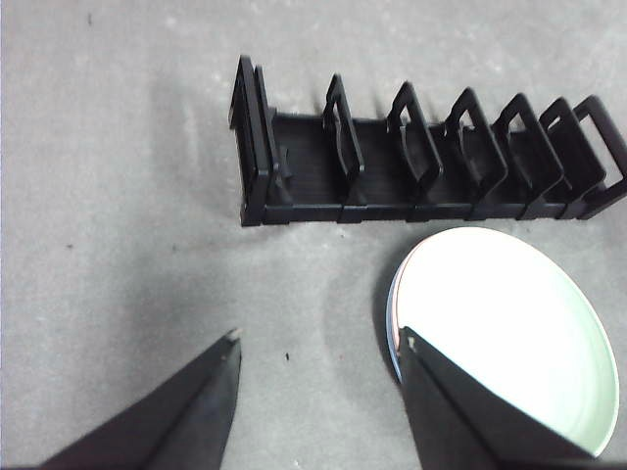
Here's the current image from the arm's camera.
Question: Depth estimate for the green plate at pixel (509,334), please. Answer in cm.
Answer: Looks like 39.9 cm.

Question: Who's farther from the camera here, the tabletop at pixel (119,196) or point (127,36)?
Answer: Point (127,36) sits farther back.

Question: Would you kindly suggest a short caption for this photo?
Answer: Gripper near a plate and rack

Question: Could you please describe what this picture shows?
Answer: A black slotted rack and a pale round plate sit on a speckled grey surface, with two dark gripper fingers reaching in from the bottom edge.

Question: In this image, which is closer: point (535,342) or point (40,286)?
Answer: The nearer one is point (40,286).

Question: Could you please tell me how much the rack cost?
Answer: Sorry, the photo can't tell me that.

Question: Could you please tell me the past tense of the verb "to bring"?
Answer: It is "brought".

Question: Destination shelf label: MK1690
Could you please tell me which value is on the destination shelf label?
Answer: The destination shelf label reads MK1690.

